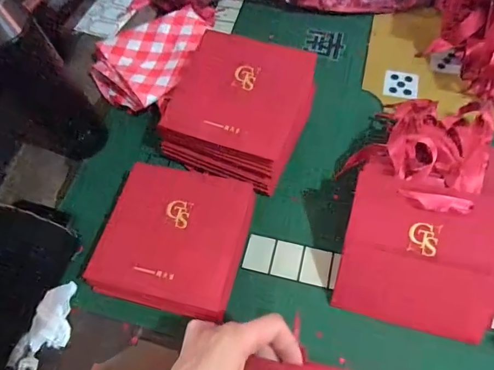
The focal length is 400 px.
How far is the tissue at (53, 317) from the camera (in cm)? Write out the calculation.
Edge pixels: (73, 281), (33, 352)
Real size: about 8.3 cm
Size in the image = sqrt((73 - 33)^2 + (352 - 281)^2) = 81 px
Depth = focal length * real size / size in the image = 400 * 8.3 / 81 = 41.0 cm
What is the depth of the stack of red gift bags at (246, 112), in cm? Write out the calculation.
Edge pixels: (259, 41), (212, 174)
Real size: about 16.6 cm
Size in the image = sqrt((259 - 212)^2 + (174 - 41)^2) = 141 px
Depth = focal length * real size / size in the image = 400 * 16.6 / 141 = 47.1 cm
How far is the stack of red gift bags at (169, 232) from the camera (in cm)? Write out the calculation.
Edge pixels: (107, 220), (241, 257)
Real size: about 14.8 cm
Size in the image = sqrt((241 - 107)^2 + (257 - 220)^2) = 139 px
Depth = focal length * real size / size in the image = 400 * 14.8 / 139 = 42.6 cm
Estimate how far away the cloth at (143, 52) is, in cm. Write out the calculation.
Edge pixels: (92, 78), (211, 24)
Real size: about 18.3 cm
Size in the image = sqrt((211 - 92)^2 + (78 - 24)^2) = 131 px
Depth = focal length * real size / size in the image = 400 * 18.3 / 131 = 55.9 cm
